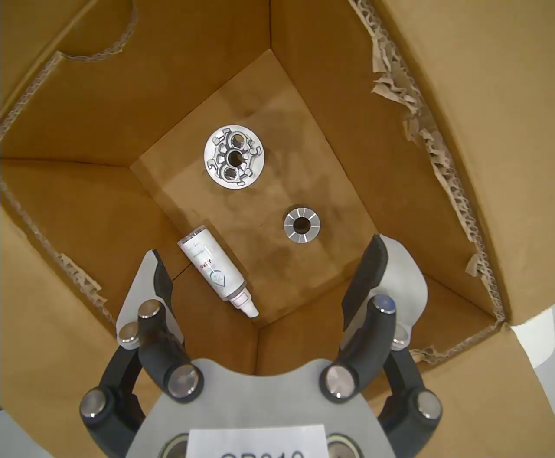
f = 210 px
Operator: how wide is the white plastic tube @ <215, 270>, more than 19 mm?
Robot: yes
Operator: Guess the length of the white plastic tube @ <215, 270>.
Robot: 138 mm
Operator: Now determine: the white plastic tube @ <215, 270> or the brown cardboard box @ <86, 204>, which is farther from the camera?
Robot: the white plastic tube
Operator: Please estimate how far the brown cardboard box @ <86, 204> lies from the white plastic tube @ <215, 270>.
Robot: 142 mm
